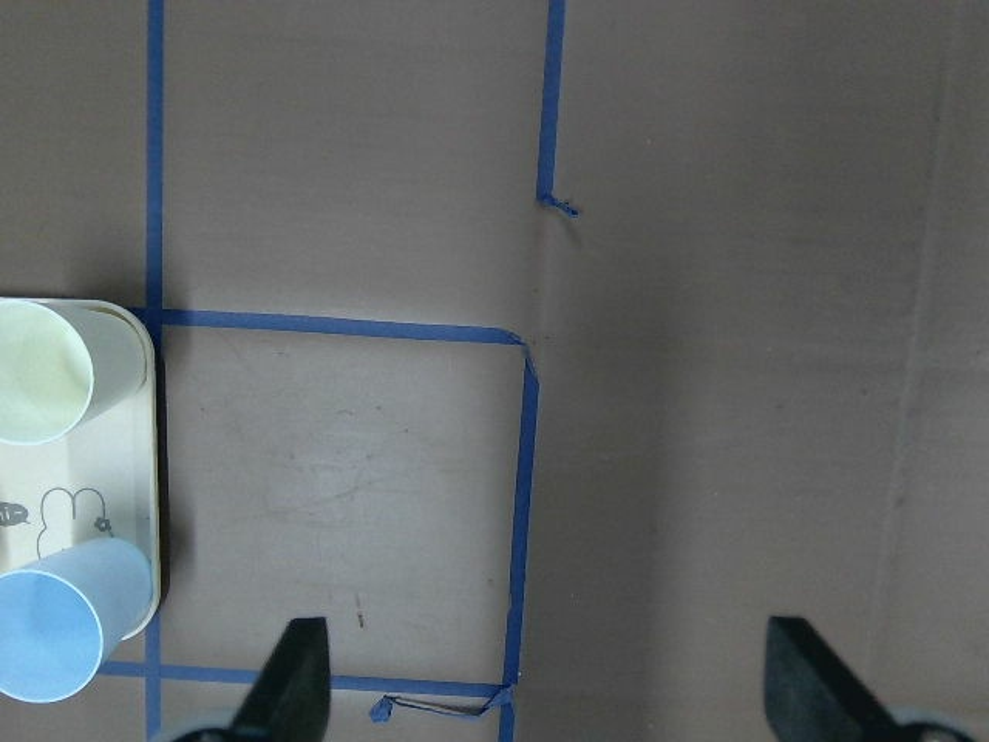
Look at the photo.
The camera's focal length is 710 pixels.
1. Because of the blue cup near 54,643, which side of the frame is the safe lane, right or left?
right
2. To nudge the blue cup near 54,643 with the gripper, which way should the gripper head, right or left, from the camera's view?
left
